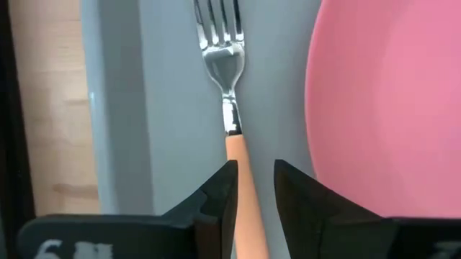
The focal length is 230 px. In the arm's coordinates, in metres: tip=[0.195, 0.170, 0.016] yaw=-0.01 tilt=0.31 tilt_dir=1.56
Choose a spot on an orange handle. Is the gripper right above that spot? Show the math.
Orange handle: at (250, 234)
Where the gripper would land: (251, 165)
Offset right in the picture ≈ -0.001 m
Offset up in the picture ≈ -0.038 m
Picture right, in the arm's axes = (cos(yaw), sin(yaw)) = (cos(-0.01), sin(-0.01)) = (1.000, -0.010)
Picture up, in the arm's axes = (-sin(yaw), cos(yaw)) = (0.010, 1.000)
Move = offset right × picture right + offset up × picture up = -0.001 × (1.000, -0.010) + (-0.038) × (0.010, 1.000) = (-0.001, -0.038) m
Goal = tip + move = (0.195, 0.170) + (-0.001, -0.038) = (0.194, 0.132) m
Distance to move = √((-0.001)² + (-0.038)²) = 0.038 m
Lined up (within 0.02 m)? 0.038 ≥ 0.02, so no
